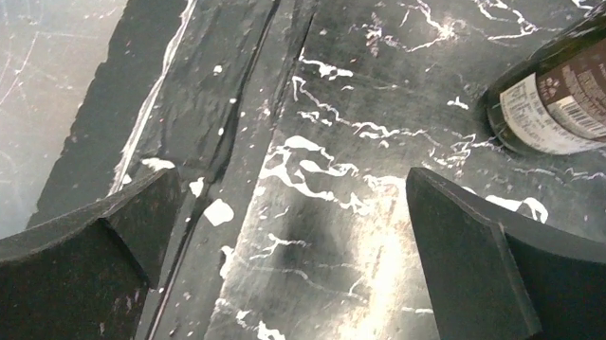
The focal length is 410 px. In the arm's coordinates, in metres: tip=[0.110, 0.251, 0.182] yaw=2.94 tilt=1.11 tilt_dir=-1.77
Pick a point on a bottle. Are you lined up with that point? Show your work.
Bottle: pixel (602, 90)
Spot straight below the gripper: (293, 199)
Gap right in the image ~ 0.148 m
Gap up in the image ~ 0.043 m
Image right, in the arm's axes = (cos(yaw), sin(yaw)) = (cos(2.94), sin(2.94)) = (-0.980, 0.200)
Image up, in the arm's axes = (-sin(yaw), cos(yaw)) = (-0.200, -0.980)
Move = gap right * image right + gap up * image up = 0.148 * (-0.980, 0.200) + 0.043 * (-0.200, -0.980) = (-0.154, -0.013) m
New position = tip + move = (0.110, 0.251) + (-0.154, -0.013) = (-0.044, 0.238) m
Length of the move = sqrt((-0.154)**2 + (-0.013)**2) = 0.155 m
Lined up (within 0.02 m)? 0.155 >= 0.02, so no
